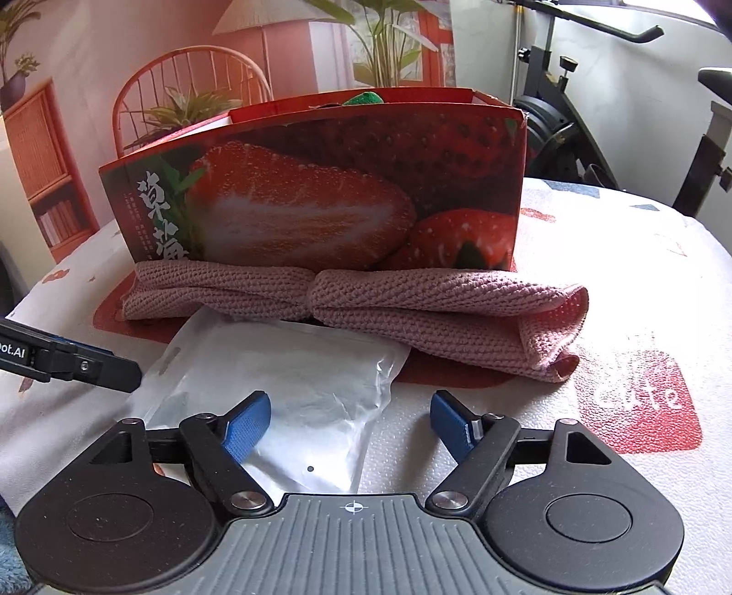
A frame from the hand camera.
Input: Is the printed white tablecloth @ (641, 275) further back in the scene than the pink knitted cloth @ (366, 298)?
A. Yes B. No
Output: A
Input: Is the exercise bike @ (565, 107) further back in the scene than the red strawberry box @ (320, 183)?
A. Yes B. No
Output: A
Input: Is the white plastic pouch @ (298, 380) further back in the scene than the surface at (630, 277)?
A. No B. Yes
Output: A
